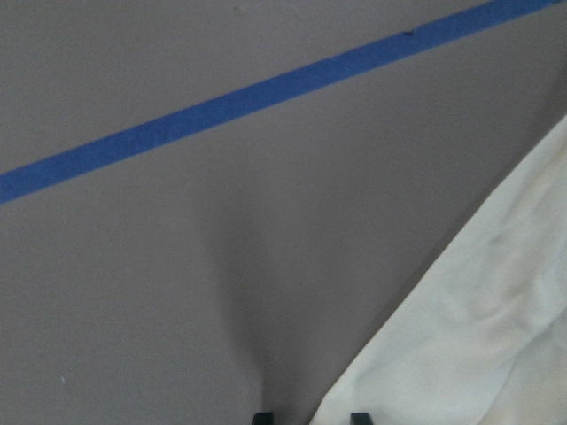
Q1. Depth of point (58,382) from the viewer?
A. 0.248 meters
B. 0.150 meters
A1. B.

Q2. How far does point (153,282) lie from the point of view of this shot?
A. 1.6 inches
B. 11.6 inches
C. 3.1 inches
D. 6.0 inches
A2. D.

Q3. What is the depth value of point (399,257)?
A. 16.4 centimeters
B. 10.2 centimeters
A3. A.

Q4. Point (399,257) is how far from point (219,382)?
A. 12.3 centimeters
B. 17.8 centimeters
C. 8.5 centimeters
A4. C.

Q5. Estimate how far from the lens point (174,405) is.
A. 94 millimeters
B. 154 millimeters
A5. B.

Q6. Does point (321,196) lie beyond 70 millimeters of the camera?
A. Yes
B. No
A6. A.

